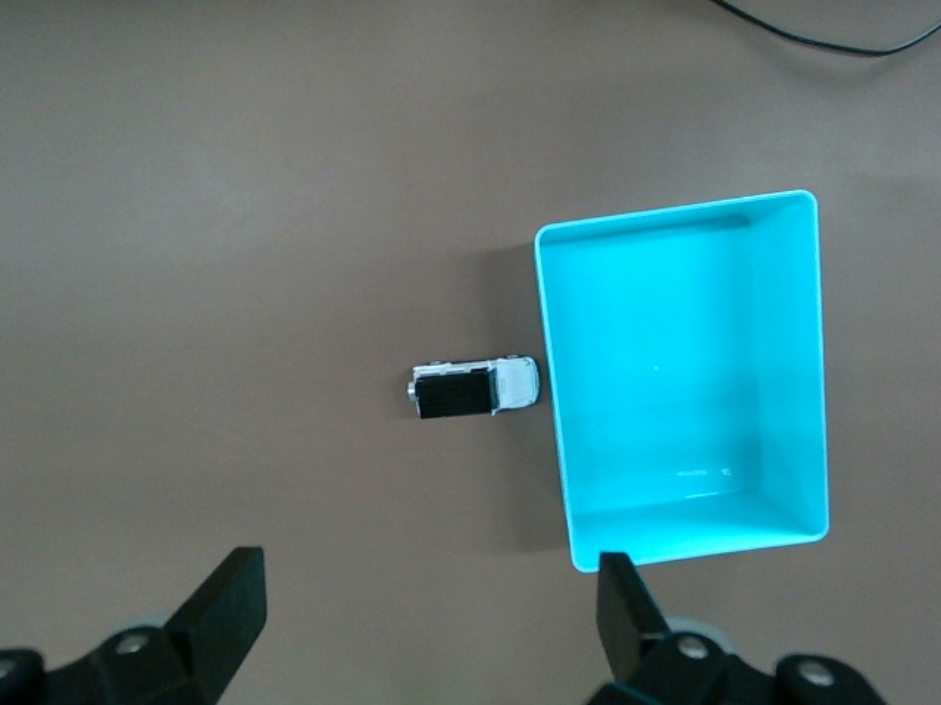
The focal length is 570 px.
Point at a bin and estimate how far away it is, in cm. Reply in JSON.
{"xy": [680, 394], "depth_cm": 61.0}
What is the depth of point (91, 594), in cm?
63.8
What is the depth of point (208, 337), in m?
0.596
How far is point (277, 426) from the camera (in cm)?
61.1
